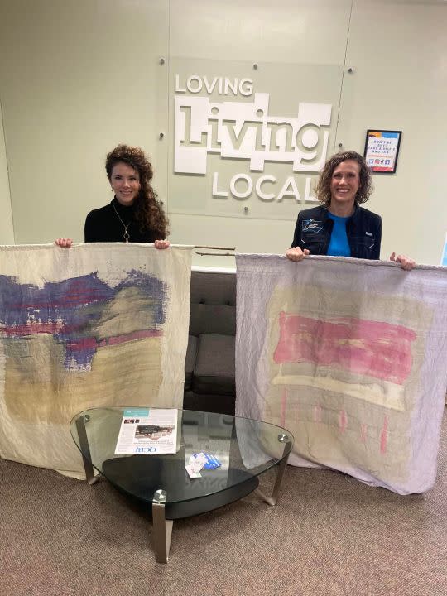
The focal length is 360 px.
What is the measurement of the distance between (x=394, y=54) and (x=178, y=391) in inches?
91.4

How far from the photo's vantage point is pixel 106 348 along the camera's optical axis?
1.57 meters

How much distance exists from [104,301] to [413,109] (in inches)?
86.0

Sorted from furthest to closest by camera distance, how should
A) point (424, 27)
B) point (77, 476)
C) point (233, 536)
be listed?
point (424, 27) > point (77, 476) > point (233, 536)

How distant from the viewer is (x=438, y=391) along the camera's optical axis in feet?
4.77

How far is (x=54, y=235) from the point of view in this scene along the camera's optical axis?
2.56m

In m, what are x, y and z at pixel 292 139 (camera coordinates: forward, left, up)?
(2.27, -0.44, 1.01)

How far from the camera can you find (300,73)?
2172 millimetres

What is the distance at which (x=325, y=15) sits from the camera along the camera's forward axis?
2.07m

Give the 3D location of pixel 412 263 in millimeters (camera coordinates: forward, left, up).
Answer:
(1372, -730, 133)

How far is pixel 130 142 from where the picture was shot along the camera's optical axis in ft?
7.68

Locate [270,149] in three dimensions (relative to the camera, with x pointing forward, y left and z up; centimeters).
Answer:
(229, -30, 96)

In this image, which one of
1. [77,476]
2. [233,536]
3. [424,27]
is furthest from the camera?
[424,27]

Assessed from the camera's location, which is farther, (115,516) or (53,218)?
(53,218)

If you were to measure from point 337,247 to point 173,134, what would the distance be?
1.37 meters

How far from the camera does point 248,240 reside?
2.50 metres

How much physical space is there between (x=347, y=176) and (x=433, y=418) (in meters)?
1.07

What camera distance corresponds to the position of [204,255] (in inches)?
100

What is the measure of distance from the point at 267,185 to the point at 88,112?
4.08ft

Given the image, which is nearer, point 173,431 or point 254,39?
point 173,431

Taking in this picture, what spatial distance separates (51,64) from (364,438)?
275 cm

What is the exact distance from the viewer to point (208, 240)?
251cm

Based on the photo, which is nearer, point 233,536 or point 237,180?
point 233,536
